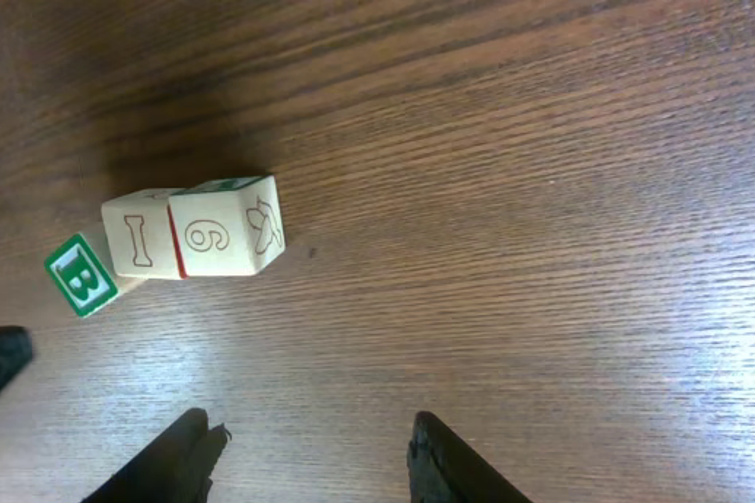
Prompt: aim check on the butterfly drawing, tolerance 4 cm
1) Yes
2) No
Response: 1

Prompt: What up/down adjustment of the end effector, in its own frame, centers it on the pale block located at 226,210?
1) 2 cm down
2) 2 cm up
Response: 2

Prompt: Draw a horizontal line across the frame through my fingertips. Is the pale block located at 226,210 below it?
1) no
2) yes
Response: 1

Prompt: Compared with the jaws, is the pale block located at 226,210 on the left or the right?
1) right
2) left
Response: 2

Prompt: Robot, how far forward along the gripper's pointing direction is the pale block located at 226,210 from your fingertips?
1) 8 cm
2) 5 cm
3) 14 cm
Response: 1

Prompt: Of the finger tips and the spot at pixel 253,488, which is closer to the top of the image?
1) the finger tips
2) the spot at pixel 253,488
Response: 1

